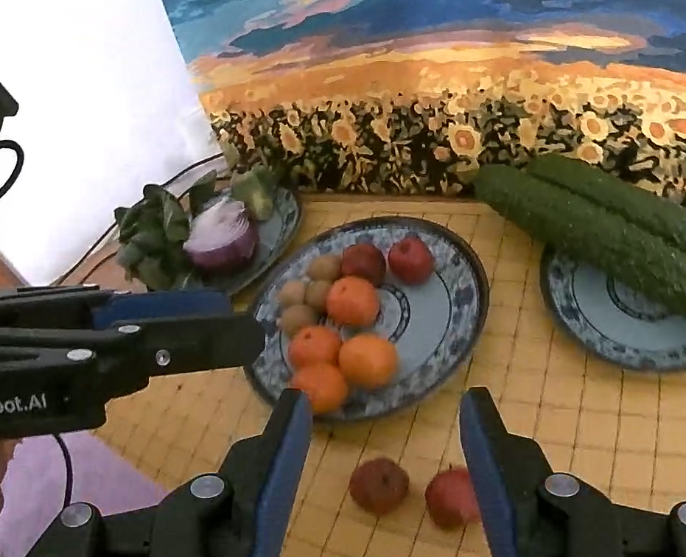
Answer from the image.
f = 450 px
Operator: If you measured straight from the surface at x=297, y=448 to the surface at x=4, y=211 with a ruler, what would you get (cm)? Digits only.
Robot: 60.3
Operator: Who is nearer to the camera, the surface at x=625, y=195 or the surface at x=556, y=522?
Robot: surface at x=556, y=522
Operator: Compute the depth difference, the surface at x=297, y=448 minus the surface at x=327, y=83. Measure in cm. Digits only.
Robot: -26.5
